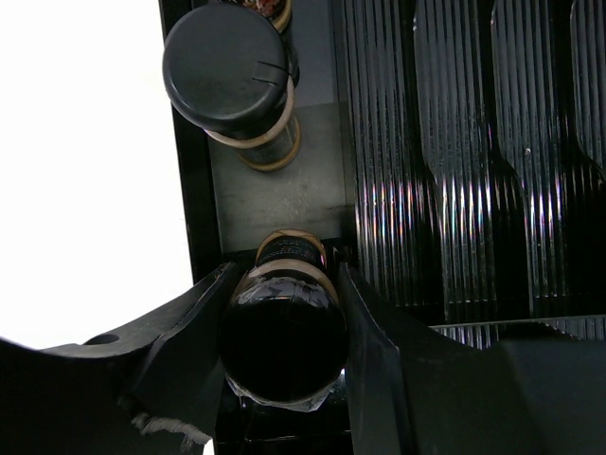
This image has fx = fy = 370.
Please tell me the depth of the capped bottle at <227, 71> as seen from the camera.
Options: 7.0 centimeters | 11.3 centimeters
11.3 centimeters
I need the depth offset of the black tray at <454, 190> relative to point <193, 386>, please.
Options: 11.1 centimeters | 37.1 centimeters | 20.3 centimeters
11.1 centimeters
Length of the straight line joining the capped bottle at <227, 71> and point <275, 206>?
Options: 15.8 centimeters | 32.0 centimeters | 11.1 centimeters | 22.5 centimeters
11.1 centimeters
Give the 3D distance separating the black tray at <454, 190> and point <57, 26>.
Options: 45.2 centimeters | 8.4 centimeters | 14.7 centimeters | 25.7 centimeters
25.7 centimeters
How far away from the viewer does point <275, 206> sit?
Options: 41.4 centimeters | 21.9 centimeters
21.9 centimeters
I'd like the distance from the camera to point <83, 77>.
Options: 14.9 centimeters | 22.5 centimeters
22.5 centimeters
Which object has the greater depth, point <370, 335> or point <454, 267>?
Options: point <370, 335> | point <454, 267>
point <454, 267>
